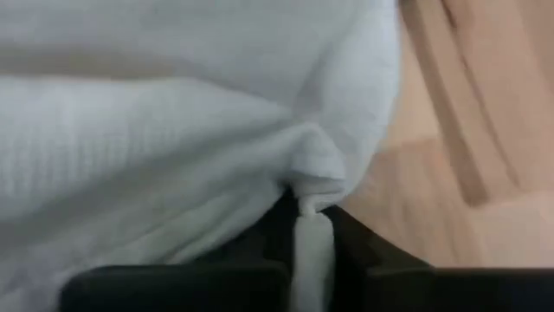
In this picture, how far from the camera is the spot at (210, 88)? Use m.
0.097
Depth estimate for the spot at (280, 107), please. Use m.
0.100
Straight-line distance, the spot at (421, 114) to the spot at (172, 106)? Use m.
0.085
does the spot at (172, 106) exceed 0.065 m in distance from the camera
Yes or no?
Yes
Estimate the camera's range to the spot at (421, 17). Use m.
0.102
